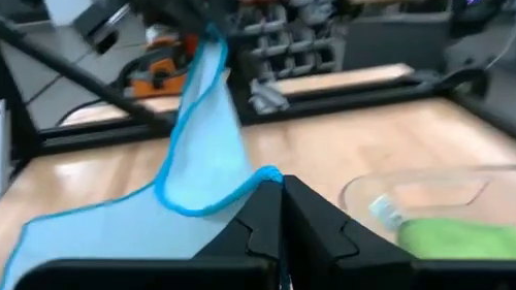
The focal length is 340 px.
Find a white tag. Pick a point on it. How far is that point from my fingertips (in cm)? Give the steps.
Where the fingertips would meet: pixel (278, 189), depth ~ 10.9 cm
White tag: pixel (383, 208), depth ~ 25.5 cm
Ahead = object depth - fingertip depth = 25.5 - 10.9 = 14.6 cm
Right of the fingertips ~ 9.5 cm
Down from the fingertips ~ 4.0 cm
Total distance = sqrt(ahead**2 + right**2 + down**2) = sqrt(14.6**2 + 9.5**2 + 4.0**2) = 17.9 cm
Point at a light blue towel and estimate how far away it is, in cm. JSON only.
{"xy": [66, 233], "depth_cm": 39.3}
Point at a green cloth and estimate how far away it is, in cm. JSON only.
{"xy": [436, 238], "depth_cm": 22.6}
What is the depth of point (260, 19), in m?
2.082
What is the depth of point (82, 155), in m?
0.550
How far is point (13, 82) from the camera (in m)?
0.507
